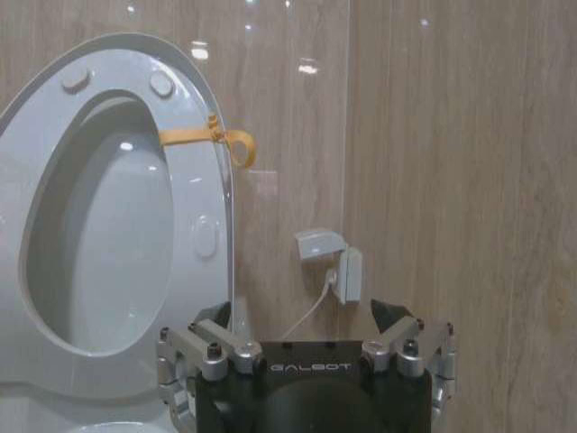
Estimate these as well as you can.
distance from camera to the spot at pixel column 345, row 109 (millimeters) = 837
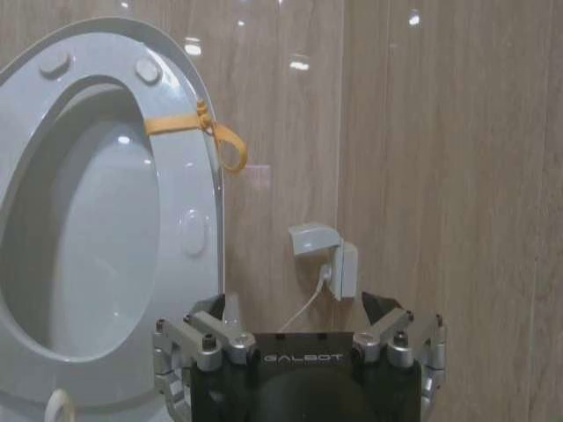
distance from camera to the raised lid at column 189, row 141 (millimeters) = 405
